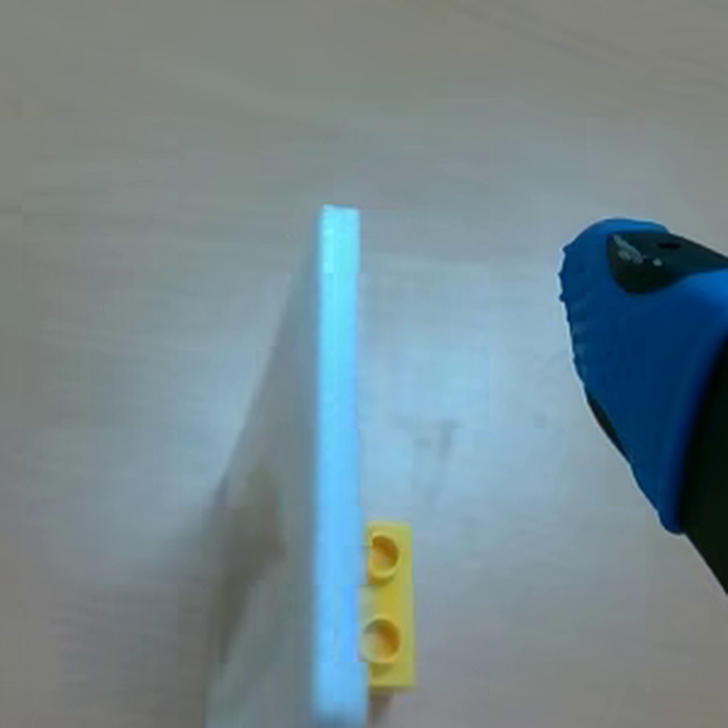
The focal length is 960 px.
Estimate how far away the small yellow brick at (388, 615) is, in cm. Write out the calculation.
True size ≈ 3.4 cm
Endpoints: (388, 522), (388, 692)
Size in pixels = 692 − 522 = 170 px
Depth = focal length × true size / size in pixels = 960 × 3.4 / 170 = 19.2 cm
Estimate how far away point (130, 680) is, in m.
0.196
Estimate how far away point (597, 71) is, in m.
0.311
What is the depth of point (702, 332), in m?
0.096
